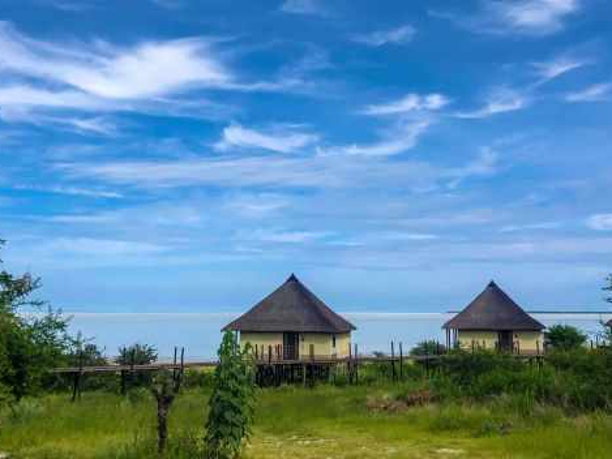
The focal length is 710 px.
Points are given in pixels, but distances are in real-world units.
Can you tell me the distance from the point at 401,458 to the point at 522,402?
6.46 meters

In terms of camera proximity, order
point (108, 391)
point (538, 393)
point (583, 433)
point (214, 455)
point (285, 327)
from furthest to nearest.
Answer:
point (285, 327)
point (108, 391)
point (538, 393)
point (583, 433)
point (214, 455)

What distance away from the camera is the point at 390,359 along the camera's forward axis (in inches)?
1492

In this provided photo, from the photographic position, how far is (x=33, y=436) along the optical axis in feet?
51.2

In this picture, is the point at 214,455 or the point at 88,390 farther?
the point at 88,390

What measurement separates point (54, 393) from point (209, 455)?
1956cm

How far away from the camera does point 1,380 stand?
38.3 ft

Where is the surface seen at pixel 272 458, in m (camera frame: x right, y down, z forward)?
(-0.61, 4.15, 12.90)

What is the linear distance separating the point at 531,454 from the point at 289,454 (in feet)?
14.6

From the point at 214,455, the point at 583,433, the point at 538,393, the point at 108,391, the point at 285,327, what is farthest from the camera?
the point at 285,327

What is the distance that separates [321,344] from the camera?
124ft

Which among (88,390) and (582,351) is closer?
(582,351)

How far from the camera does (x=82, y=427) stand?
17141 millimetres

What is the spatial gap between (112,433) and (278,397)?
386 inches

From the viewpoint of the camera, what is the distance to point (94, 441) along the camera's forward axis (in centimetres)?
1506

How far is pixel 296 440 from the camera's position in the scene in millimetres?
15655

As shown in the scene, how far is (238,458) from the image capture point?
12403mm

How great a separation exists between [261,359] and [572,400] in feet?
63.0

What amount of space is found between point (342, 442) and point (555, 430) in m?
4.31

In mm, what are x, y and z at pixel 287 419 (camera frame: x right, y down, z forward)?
(-482, 5021, 18826)

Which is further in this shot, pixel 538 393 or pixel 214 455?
pixel 538 393

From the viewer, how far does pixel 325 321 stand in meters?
37.7

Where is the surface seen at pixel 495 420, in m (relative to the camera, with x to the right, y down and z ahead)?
(4.32, 4.37, 16.28)
